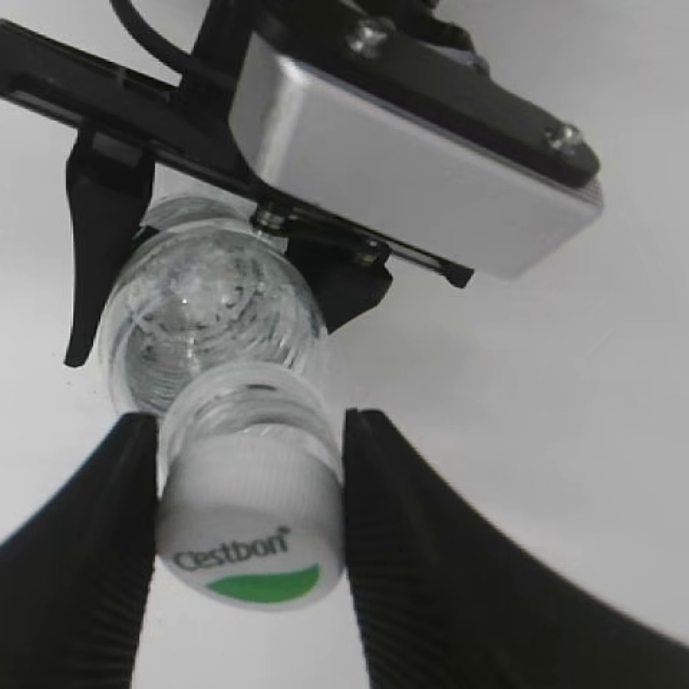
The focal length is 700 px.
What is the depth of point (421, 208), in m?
0.13
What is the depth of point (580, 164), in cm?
13.3
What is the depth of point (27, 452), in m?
0.29
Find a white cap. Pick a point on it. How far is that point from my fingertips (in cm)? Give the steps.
Where the fingertips would meet: pixel (254, 465), depth ≈ 12.1 cm
White cap: pixel (251, 508), depth ≈ 10.3 cm
Ahead = object depth − fingertip depth = 10.3 − 12.1 = -1.8 cm
Right of the fingertips ≈ 0.0 cm
Down from the fingertips ≈ 0.2 cm
Distance = √(ahead² + right² + down²) = √((-1.8)² + 0.0² + 0.2²) = 1.8 cm
